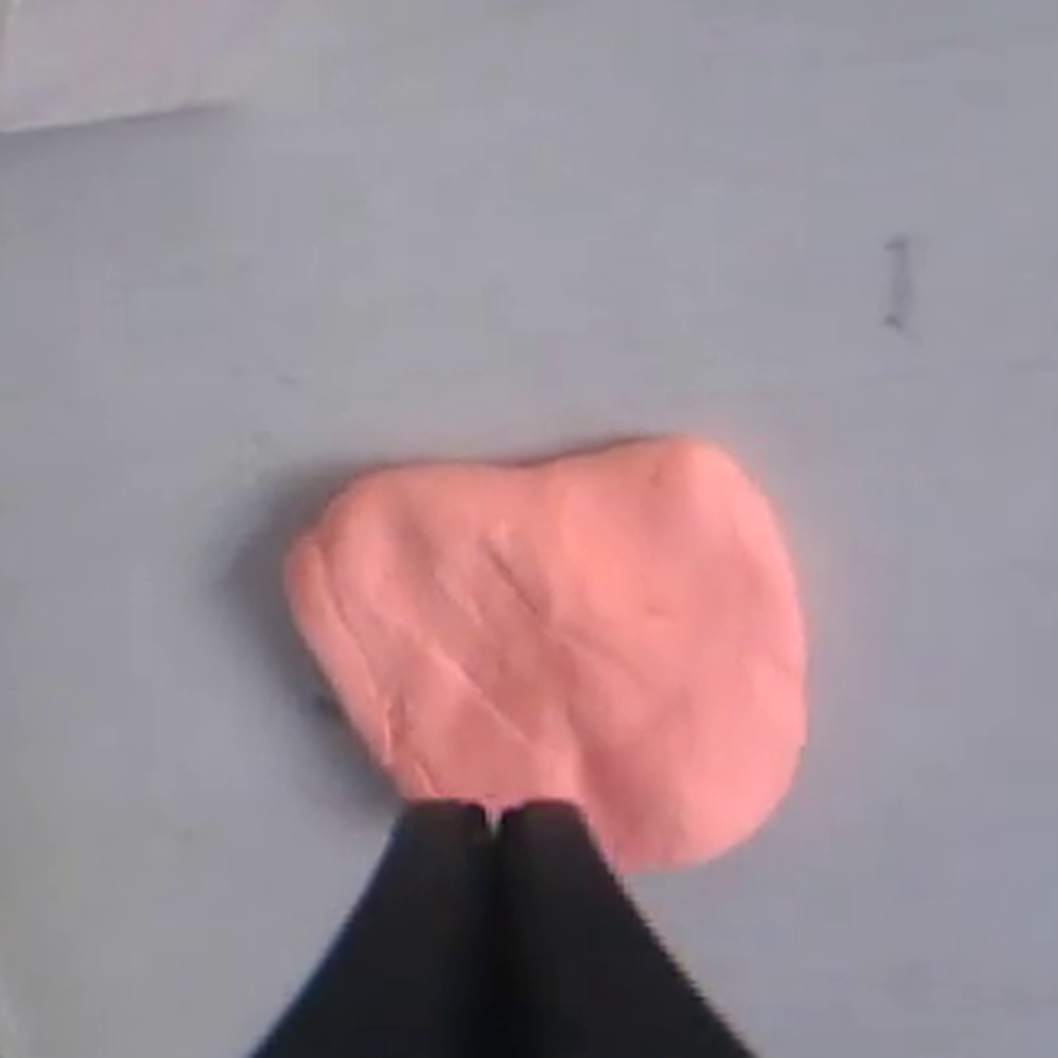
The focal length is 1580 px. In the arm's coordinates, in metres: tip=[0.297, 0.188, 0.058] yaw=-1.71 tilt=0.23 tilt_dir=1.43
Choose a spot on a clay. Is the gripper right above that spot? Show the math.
Clay: pixel (557, 631)
Spot straight below the gripper: (626, 558)
Offset right in the image ≈ -0.008 m
Offset up in the image ≈ -0.009 m
Image right, in the arm's axes = (cos(yaw), sin(yaw)) = (cos(-1.71), sin(-1.71)) = (-0.139, -0.990)
Image up, in the arm's axes = (-sin(yaw), cos(yaw)) = (0.990, -0.139)
Move = offset right × image right + offset up × image up = -0.008 × (-0.139, -0.990) + (-0.009) × (0.990, -0.139) = (-0.008, 0.009) m
Goal = tip + move = (0.297, 0.188) + (-0.008, 0.009) = (0.289, 0.197) m
Distance to move = √((-0.008)² + 0.009²) = 0.012 m
Lined up (within 0.02 m)? 0.012 < 0.02, so yes
